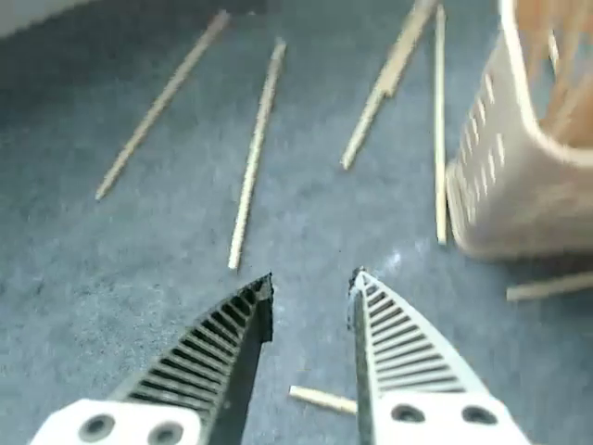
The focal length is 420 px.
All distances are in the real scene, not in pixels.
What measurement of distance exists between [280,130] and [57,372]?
9.12 inches

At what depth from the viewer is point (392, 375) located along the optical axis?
87 millimetres

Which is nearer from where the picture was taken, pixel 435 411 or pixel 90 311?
pixel 435 411

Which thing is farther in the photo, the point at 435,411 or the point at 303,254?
the point at 303,254

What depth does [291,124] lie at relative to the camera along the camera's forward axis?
309mm

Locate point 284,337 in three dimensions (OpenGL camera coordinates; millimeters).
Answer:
(-4, -78, -271)

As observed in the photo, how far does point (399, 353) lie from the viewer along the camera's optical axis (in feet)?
0.305

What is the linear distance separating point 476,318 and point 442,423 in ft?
0.656

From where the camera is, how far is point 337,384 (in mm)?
260

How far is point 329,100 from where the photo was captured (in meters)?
0.308

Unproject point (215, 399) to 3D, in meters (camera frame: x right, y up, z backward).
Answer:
(-0.015, -0.036, -0.084)

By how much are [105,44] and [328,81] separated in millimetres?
210

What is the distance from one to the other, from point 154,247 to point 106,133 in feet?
0.360

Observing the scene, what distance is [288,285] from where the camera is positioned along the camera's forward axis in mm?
277

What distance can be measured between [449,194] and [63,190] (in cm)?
29.0

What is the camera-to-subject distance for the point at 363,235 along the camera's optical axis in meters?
0.279

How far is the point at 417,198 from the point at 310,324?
0.107 m

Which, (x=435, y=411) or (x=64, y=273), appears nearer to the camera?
(x=435, y=411)

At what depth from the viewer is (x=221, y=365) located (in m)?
0.095

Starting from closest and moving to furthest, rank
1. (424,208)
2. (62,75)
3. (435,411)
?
(435,411) < (424,208) < (62,75)

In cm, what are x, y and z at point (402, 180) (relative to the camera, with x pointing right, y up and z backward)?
(7.5, 2.4, -28.2)

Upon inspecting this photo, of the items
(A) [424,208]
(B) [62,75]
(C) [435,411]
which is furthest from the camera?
(B) [62,75]

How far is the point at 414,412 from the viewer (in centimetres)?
7.5
